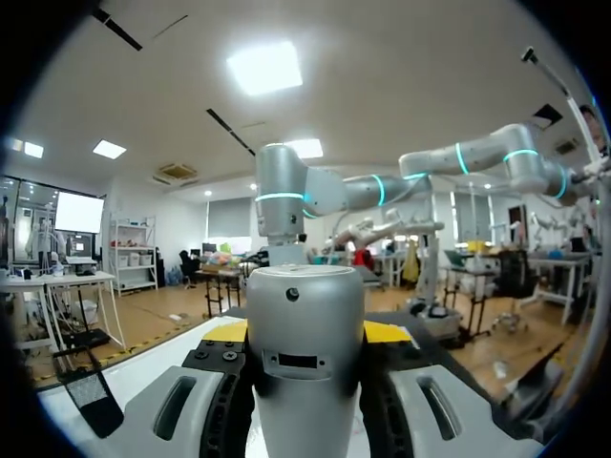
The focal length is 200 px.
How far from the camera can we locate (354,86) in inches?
66.41

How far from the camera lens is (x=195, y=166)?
3.427m

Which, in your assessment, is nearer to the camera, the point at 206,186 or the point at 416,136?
the point at 416,136

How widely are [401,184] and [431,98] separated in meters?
2.127

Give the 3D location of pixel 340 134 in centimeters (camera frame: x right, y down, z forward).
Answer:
(44.9, -151.6, 271.7)

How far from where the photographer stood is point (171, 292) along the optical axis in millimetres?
3538

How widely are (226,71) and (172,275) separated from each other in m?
4.915

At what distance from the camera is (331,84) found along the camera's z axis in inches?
66.19

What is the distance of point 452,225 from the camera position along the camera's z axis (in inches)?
190.75

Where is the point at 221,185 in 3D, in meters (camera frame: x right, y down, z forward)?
(-2.113, -1.196, 4.376)

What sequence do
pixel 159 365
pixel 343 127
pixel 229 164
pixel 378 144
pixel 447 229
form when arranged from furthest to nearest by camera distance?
pixel 447 229
pixel 229 164
pixel 378 144
pixel 343 127
pixel 159 365

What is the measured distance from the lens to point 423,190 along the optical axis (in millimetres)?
576

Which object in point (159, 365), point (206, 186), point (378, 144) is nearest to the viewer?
point (159, 365)

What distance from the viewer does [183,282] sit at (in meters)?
4.703

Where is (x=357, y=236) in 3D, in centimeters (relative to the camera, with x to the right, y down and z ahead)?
(37.9, 0.2, 159.1)

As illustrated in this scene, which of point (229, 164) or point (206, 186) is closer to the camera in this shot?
point (229, 164)

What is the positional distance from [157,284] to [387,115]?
5625 mm

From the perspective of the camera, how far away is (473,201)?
377.0 cm

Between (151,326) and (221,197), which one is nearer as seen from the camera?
(151,326)

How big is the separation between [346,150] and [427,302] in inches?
106.06

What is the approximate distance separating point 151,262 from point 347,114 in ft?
16.502

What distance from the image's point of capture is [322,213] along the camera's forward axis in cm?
44.1

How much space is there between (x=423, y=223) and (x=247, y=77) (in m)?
2.205
